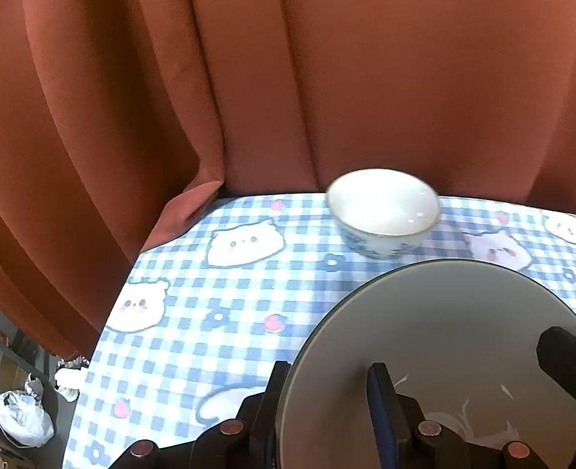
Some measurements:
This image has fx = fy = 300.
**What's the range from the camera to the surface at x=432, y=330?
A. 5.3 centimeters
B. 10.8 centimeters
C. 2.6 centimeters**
B

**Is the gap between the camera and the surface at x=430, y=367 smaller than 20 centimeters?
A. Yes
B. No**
A

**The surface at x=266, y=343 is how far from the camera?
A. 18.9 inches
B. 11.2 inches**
B

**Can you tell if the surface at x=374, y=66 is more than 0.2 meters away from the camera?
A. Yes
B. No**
A

